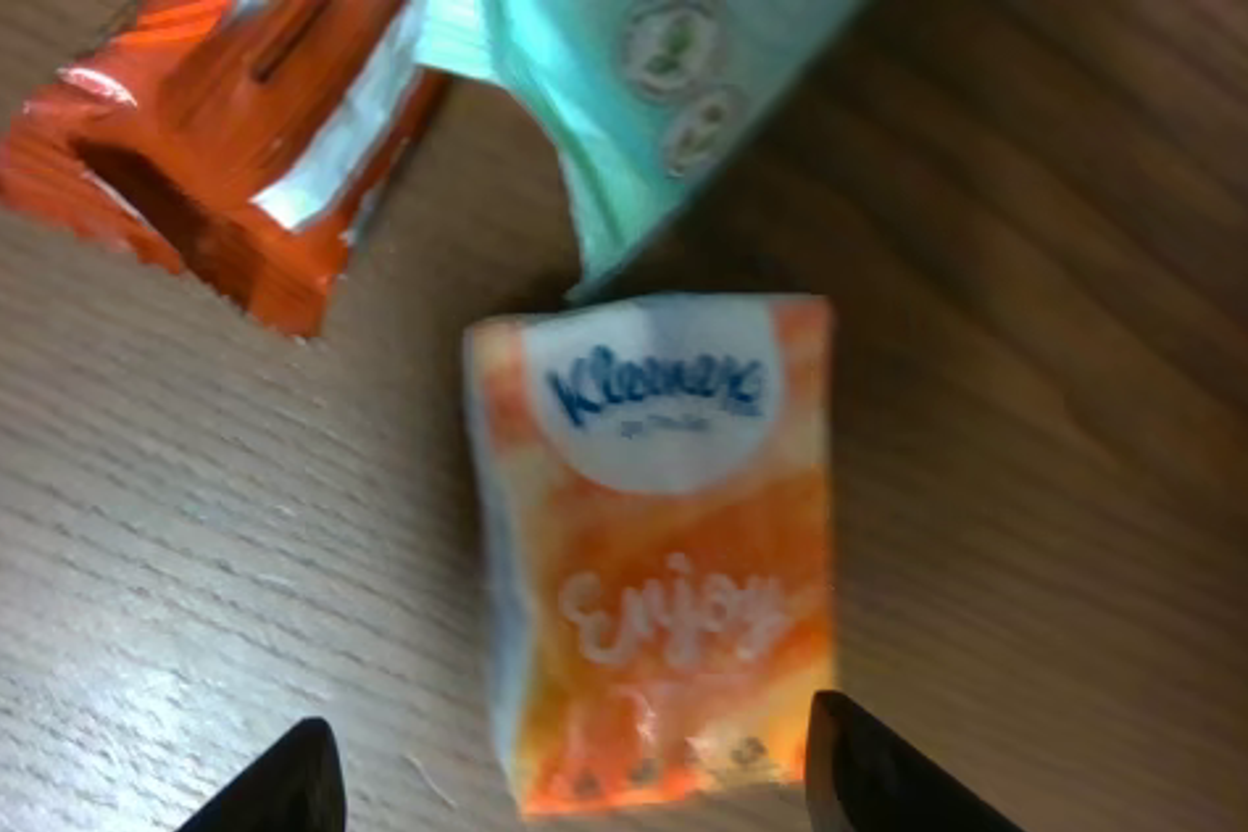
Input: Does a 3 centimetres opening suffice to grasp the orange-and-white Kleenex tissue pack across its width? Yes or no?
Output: no
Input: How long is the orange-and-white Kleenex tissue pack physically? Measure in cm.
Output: 7.1
